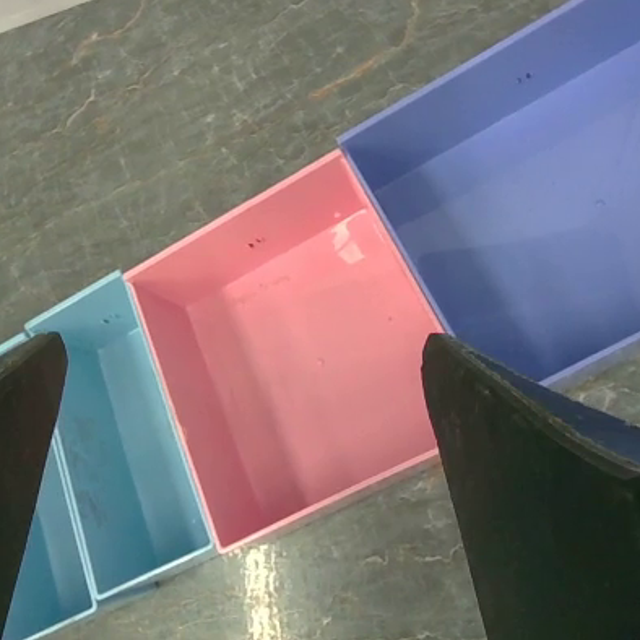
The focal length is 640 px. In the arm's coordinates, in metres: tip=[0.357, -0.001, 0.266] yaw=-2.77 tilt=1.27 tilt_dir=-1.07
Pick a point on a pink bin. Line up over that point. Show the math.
Pink bin: pixel (294, 338)
Going straight down, the gripper lands at: (408, 440)
Gap right in the picture ≈ -0.065 m
Gap up in the picture ≈ 0.066 m
Picture right, in the arm's axes = (cos(yaw), sin(yaw)) = (cos(-2.77), sin(-2.77)) = (-0.932, -0.363)
Picture up, in the arm's axes = (-sin(yaw), cos(yaw)) = (0.363, -0.932)
Move = gap right * picture right + gap up * picture up = -0.065 * (-0.932, -0.363) + 0.066 * (0.363, -0.932) = (0.085, -0.038) m
Target = tip + move = (0.357, -0.001) + (0.085, -0.038) = (0.442, -0.039) m
Distance to move = sqrt(0.085^2 + (-0.038)^2) = 0.093 m
Lined up already (within 0.02 m)? 0.093 >= 0.02, so no
